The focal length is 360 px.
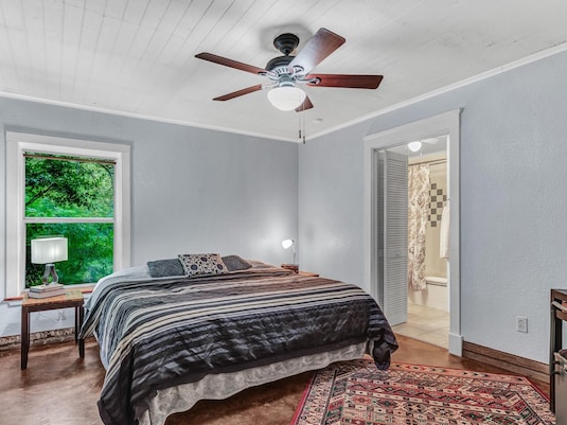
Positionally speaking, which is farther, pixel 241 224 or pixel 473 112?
pixel 241 224

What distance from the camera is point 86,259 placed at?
3.86 m

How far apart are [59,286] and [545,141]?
412 cm

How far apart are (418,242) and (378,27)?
3941 mm

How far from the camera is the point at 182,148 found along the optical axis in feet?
14.1

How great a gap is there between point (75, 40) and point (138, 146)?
166 centimetres

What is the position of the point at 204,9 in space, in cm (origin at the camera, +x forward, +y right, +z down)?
(209, -46, -117)

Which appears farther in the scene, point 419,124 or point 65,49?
point 419,124

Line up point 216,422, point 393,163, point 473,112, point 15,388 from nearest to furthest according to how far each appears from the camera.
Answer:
point 216,422
point 15,388
point 473,112
point 393,163

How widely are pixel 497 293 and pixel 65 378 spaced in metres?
3.43

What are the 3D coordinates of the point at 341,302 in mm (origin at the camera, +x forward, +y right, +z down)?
(2765, 440, 684)

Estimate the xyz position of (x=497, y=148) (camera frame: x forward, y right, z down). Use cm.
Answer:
(301, 174, -52)

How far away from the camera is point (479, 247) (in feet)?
10.2

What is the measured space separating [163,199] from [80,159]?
37.0 inches

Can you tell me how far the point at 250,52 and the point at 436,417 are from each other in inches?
104

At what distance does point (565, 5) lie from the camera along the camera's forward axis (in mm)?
2124

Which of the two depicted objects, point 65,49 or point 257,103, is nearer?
point 65,49

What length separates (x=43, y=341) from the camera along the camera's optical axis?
136 inches

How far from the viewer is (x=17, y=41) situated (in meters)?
2.44

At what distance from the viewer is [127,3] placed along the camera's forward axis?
2031mm

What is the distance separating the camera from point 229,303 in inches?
94.9

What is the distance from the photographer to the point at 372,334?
285 cm

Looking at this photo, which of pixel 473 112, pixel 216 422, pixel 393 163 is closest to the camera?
pixel 216 422
